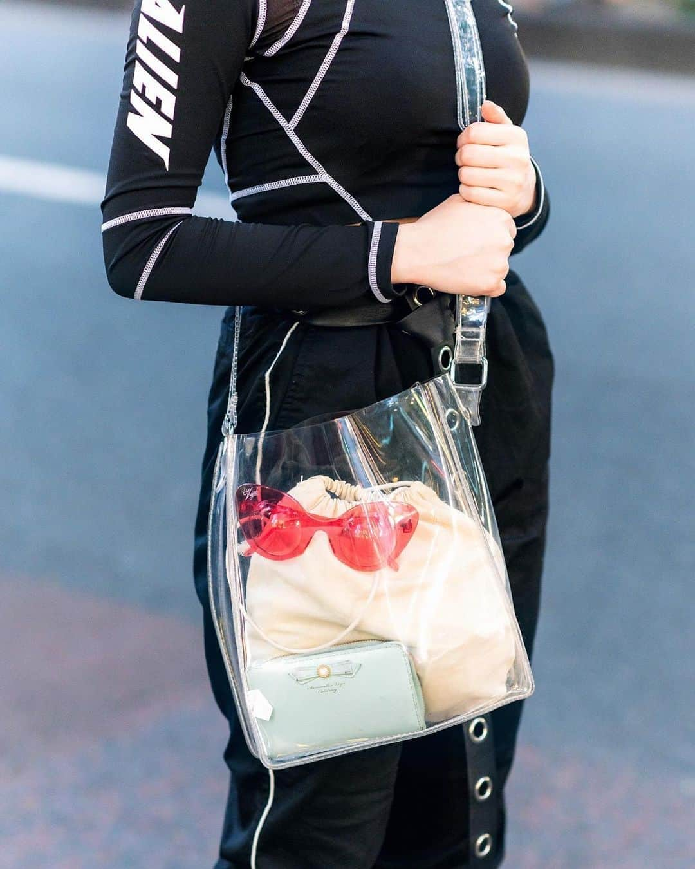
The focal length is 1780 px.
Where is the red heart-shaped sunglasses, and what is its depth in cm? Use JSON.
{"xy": [345, 530], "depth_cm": 141.9}
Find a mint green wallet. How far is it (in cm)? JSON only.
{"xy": [334, 696], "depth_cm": 142.4}
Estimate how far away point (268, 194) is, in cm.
149.4
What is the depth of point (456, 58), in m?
1.46
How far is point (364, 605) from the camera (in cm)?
141.4
